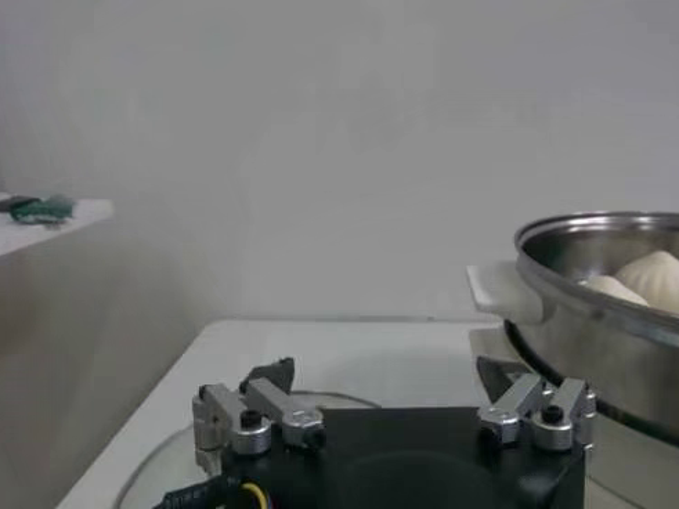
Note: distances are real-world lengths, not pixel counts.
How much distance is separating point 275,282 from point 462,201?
31.6cm

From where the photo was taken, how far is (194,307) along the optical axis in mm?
760

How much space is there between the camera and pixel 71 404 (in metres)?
0.844

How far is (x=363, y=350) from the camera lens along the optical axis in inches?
25.19

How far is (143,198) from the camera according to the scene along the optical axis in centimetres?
71.0

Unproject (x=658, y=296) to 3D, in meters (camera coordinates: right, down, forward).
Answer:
(0.270, 0.036, 0.366)

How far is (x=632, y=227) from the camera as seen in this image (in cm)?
44.1

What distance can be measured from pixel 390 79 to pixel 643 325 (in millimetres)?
488

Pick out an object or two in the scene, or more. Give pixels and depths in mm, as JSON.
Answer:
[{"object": "steamer", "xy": [664, 363], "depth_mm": 227}, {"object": "bun", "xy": [664, 280], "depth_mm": 369}]

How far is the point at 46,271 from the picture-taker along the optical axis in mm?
764

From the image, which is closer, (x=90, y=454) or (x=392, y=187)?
(x=392, y=187)

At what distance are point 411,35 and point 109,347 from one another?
2.282 feet

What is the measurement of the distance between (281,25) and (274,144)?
157 millimetres

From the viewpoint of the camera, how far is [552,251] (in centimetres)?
42.2

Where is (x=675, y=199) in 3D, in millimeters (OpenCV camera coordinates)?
(493, -80, 636)

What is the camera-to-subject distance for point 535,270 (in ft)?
0.995

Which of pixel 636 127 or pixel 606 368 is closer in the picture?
pixel 606 368

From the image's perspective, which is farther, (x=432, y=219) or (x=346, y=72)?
(x=432, y=219)
